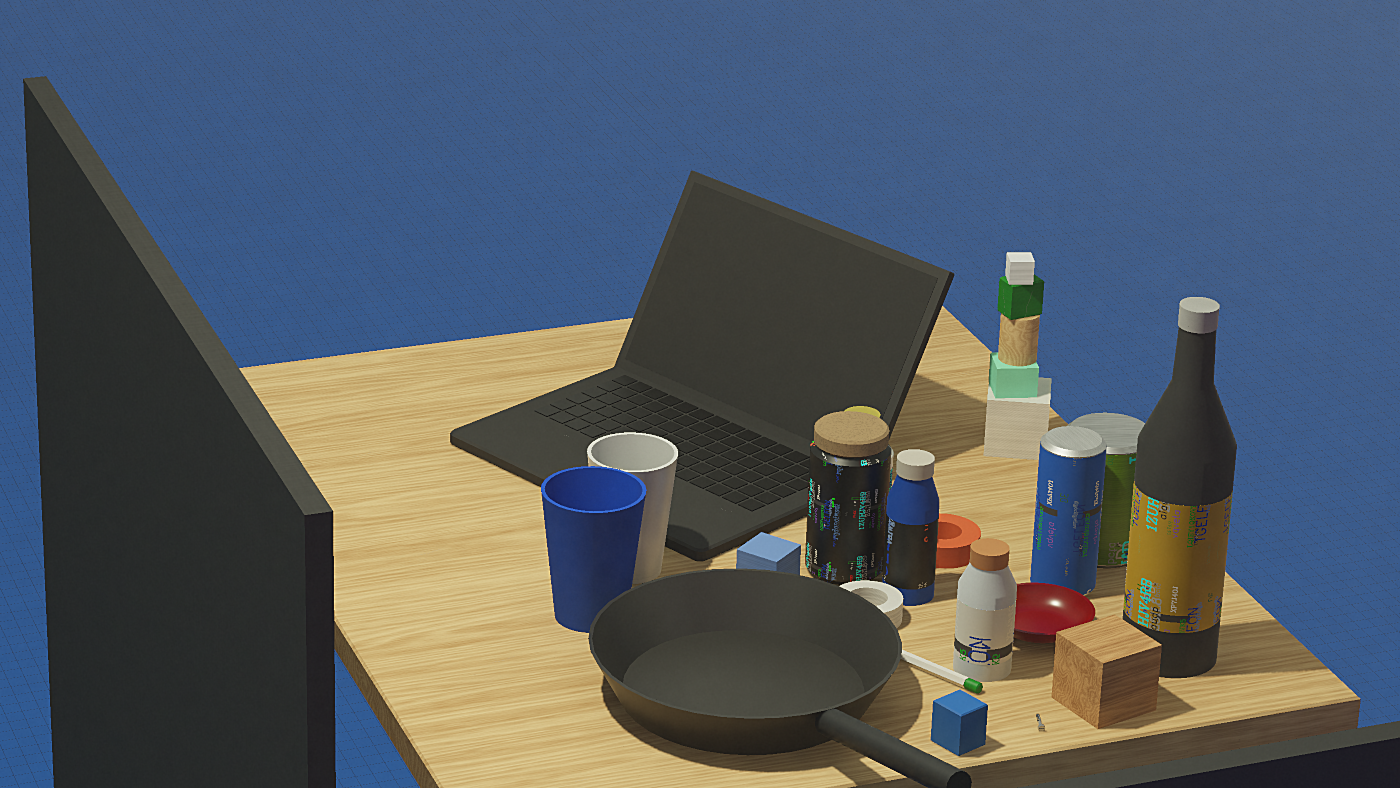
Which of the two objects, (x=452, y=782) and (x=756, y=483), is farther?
(x=756, y=483)

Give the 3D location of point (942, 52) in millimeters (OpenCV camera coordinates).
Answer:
(402, -566, 6687)

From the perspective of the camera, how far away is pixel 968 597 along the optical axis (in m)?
3.101

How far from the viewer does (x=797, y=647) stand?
315.9cm

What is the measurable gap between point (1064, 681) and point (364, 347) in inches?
101.68

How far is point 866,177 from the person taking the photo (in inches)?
242.95

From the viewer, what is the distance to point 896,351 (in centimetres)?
342.6

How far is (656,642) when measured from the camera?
3.155m

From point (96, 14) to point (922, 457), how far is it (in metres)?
3.782

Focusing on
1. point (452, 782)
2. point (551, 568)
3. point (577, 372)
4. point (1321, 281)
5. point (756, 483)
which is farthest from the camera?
point (1321, 281)

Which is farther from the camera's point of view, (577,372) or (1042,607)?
(577,372)

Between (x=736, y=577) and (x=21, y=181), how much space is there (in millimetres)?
3089

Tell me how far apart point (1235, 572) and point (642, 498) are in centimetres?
200.1

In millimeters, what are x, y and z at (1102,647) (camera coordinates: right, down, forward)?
(306, 192, 3062)

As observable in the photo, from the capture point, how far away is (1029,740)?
3045mm

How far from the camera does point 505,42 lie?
6.667m

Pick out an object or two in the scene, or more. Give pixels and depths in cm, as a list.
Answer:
- laptop (737, 363): 352.7 cm
- cube (1017, 424): 347.6 cm

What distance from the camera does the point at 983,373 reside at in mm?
3648
